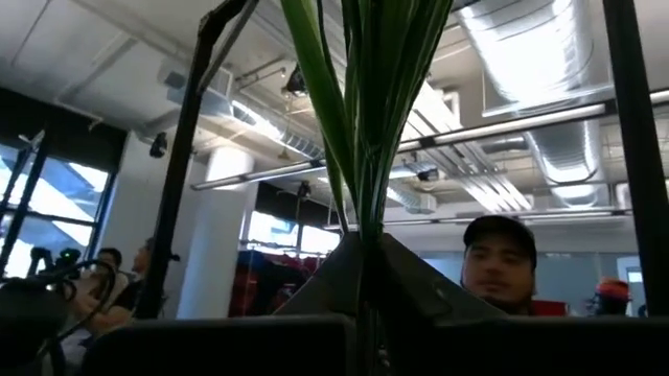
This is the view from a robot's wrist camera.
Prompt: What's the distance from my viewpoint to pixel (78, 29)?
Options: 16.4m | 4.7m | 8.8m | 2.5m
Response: 2.5m

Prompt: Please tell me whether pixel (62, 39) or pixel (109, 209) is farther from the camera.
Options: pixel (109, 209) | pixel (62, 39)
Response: pixel (109, 209)

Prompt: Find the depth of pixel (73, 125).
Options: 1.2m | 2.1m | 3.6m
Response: 3.6m

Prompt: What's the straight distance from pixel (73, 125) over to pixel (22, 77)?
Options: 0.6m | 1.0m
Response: 0.6m

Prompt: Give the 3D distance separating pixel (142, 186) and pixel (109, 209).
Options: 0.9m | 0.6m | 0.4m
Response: 0.4m

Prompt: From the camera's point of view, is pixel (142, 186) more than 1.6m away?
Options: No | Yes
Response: Yes

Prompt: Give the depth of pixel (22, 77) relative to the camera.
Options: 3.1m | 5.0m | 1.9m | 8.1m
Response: 3.1m

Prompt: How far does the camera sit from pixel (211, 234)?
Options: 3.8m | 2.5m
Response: 3.8m

